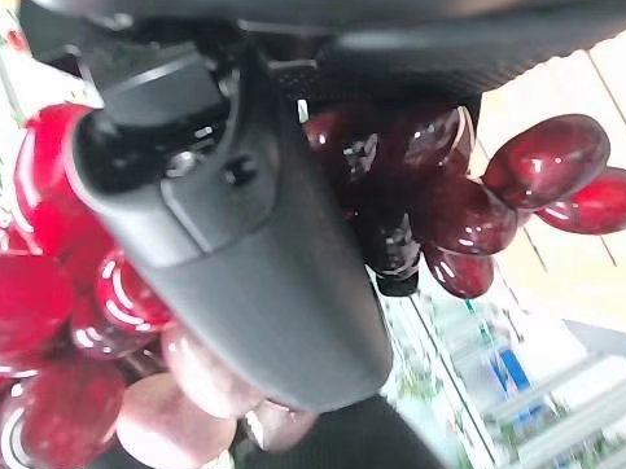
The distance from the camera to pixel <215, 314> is 6.8 centimeters.
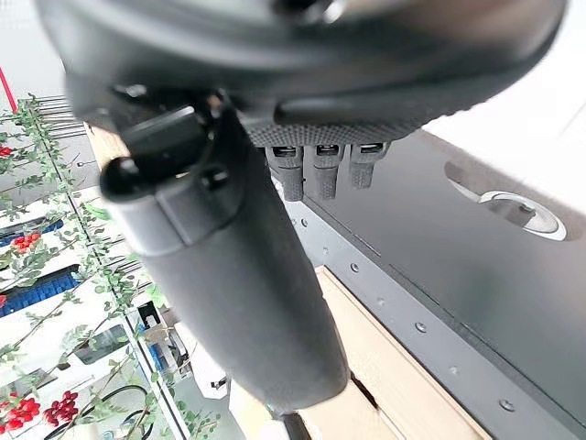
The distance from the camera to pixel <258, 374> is 7.9 centimeters.
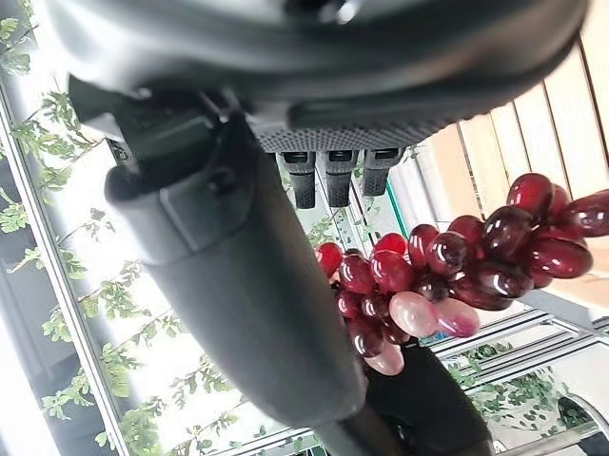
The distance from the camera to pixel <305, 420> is 8.5 centimeters.
